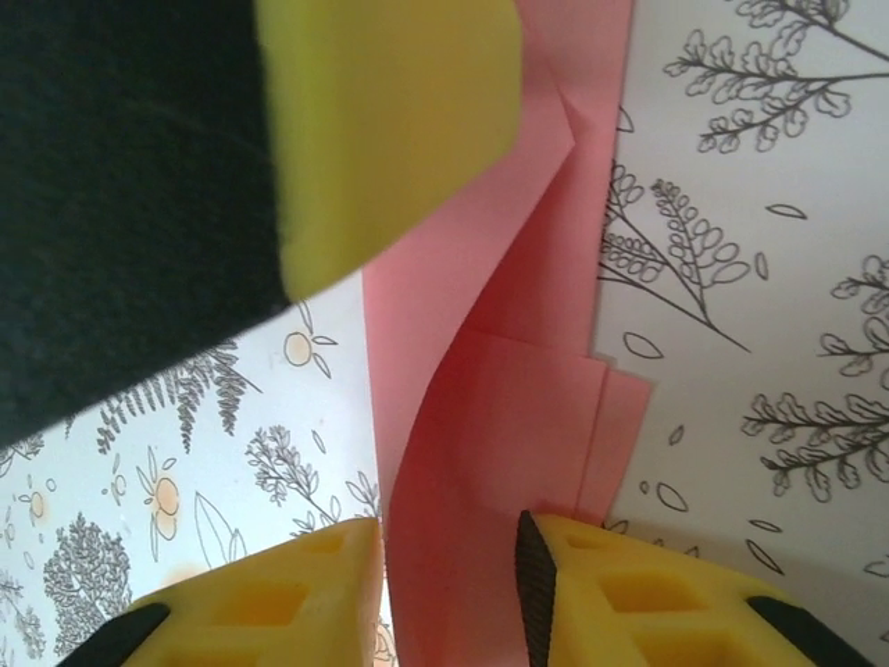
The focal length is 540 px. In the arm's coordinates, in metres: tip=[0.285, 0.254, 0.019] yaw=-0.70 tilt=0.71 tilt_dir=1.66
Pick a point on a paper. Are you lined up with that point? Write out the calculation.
Paper: at (757, 100)
Going straight down, the gripper lands at: (469, 531)
Gap right in the picture ~ 0.048 m
Gap up in the picture ~ 0.068 m
Picture right, in the arm's axes = (cos(yaw), sin(yaw)) = (cos(-0.70), sin(-0.70)) = (0.765, -0.644)
Picture up, in the arm's axes = (-sin(yaw), cos(yaw)) = (0.644, 0.765)
Move = gap right * picture right + gap up * picture up = 0.048 * (0.765, -0.644) + 0.068 * (0.644, 0.765) = (0.081, 0.021) m
New position = tip + move = (0.285, 0.254) + (0.081, 0.021) = (0.366, 0.275) m
Distance to move = sqrt(0.081**2 + 0.021**2) = 0.084 m
Lined up (within 0.02 m)? 0.084 >= 0.02, so no
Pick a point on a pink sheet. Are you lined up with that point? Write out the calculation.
Pink sheet: at (497, 417)
Going straight down, the gripper lands at: (469, 531)
Gap right in the picture ~ 0.006 m
Gap up in the picture ~ 0.021 m
Picture right, in the arm's axes = (cos(yaw), sin(yaw)) = (cos(-0.70), sin(-0.70)) = (0.765, -0.644)
Picture up, in the arm's axes = (-sin(yaw), cos(yaw)) = (0.644, 0.765)
Move = gap right * picture right + gap up * picture up = 0.006 * (0.765, -0.644) + 0.021 * (0.644, 0.765) = (0.018, 0.012) m
New position = tip + move = (0.285, 0.254) + (0.018, 0.012) = (0.303, 0.266) m
Distance to move = sqrt(0.018**2 + 0.012**2) = 0.022 m
Lined up (within 0.02 m)? 0.022 >= 0.02, so no
